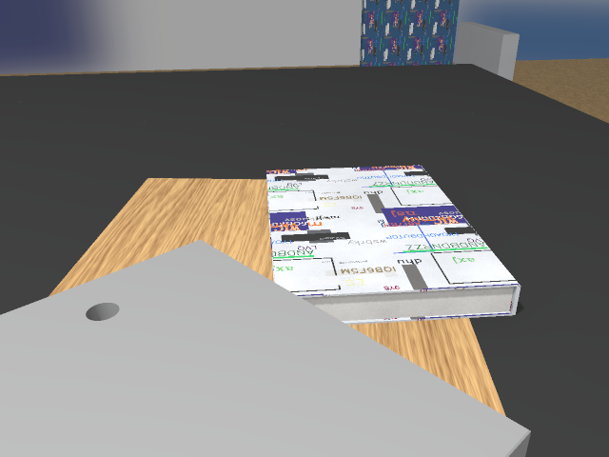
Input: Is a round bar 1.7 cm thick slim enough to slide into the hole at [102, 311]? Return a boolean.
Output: false
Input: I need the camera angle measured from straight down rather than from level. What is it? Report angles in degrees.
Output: 64
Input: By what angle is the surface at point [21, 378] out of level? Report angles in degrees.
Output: 0
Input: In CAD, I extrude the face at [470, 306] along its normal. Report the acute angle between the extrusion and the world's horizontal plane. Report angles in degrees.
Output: 0
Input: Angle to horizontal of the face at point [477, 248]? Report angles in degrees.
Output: 0
